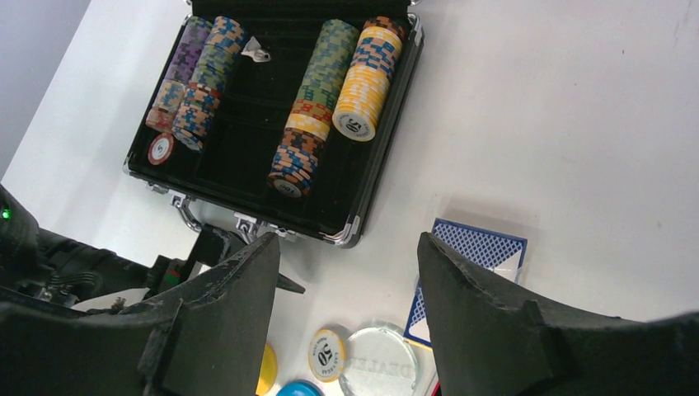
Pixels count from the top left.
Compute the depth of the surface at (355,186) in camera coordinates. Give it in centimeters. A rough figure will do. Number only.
31
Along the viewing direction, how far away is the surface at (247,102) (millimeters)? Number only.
375
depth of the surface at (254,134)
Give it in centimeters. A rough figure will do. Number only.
37
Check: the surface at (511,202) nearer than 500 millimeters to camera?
Yes
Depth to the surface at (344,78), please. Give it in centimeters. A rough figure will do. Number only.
32
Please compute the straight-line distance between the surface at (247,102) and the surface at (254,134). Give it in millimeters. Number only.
36
